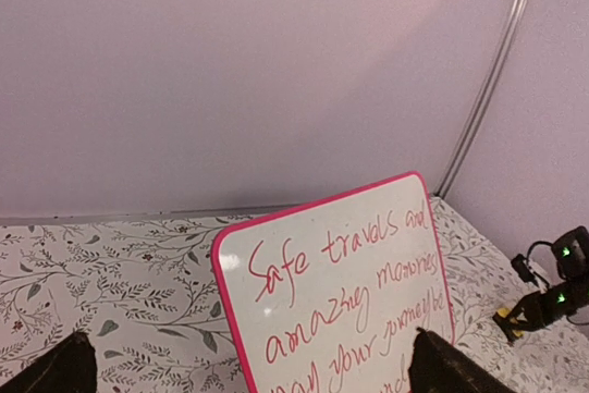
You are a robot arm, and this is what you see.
| the board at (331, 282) distance along gripper axis (inches) | 8.2 |
| the board left or right of hand | right |
